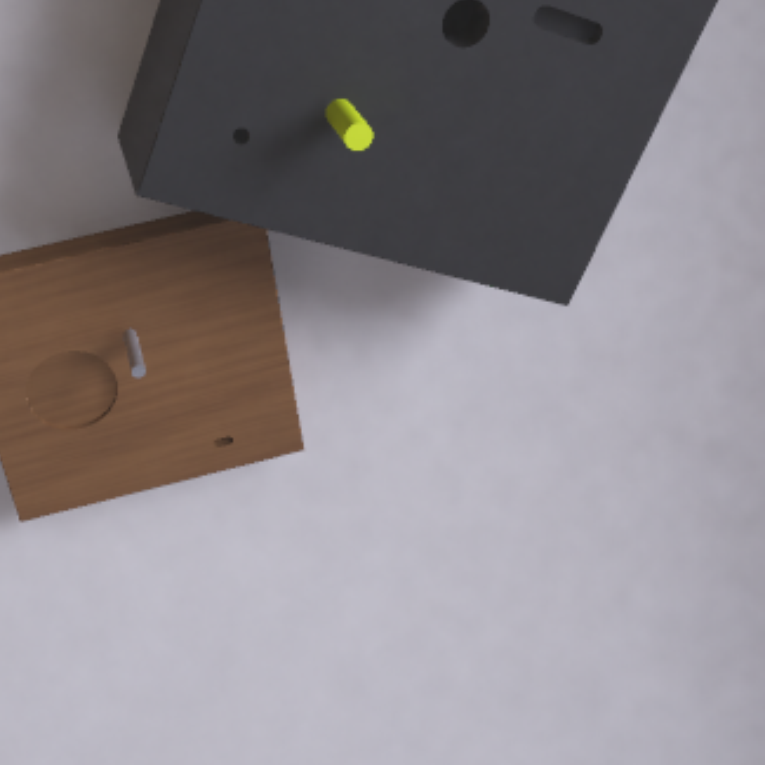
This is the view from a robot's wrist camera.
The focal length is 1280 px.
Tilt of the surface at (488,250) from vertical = 90 degrees
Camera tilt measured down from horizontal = 55 degrees
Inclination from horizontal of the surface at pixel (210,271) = 0 degrees
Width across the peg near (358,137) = 1 cm
